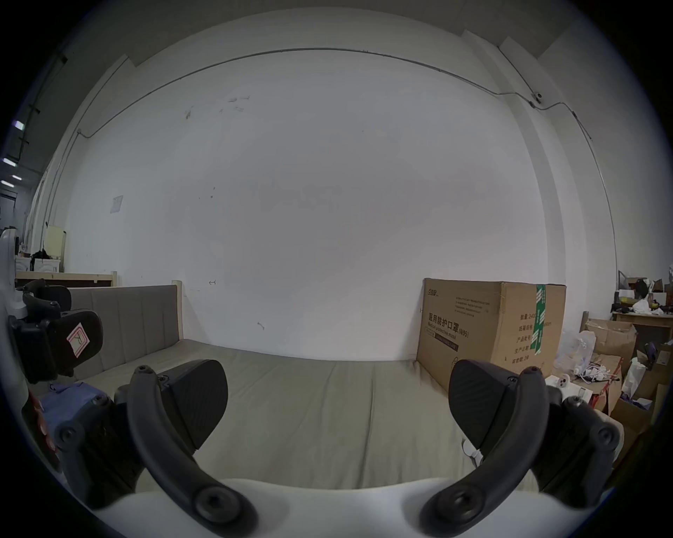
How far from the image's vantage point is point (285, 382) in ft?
2.474

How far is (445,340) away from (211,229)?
1427mm

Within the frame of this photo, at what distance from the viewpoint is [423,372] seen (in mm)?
886

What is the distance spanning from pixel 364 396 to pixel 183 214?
1499 mm

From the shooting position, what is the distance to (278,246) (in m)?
1.076

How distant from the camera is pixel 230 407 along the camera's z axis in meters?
0.509

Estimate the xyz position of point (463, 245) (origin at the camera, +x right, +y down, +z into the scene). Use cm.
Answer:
(81.5, -15.6, 110.4)

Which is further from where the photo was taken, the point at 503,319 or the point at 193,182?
the point at 193,182

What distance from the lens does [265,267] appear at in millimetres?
1071

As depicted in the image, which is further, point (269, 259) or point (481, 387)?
point (269, 259)

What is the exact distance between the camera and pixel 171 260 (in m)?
1.051

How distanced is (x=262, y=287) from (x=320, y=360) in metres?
0.526

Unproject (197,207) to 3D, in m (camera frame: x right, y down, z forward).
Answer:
(-0.921, -0.411, 1.068)

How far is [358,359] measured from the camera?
3.507 ft

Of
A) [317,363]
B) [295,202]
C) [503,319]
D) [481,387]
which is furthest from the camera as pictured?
[295,202]

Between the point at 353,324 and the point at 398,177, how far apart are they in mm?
924

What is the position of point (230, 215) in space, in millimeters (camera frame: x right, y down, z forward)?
(-646, -325, 1073)

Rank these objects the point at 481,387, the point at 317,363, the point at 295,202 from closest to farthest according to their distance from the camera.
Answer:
the point at 481,387, the point at 317,363, the point at 295,202

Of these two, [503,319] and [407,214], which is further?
[407,214]

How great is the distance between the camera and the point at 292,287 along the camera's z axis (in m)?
1.072

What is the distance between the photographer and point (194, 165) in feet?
3.526

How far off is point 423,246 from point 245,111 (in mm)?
1614

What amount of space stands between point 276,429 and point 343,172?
4.140ft
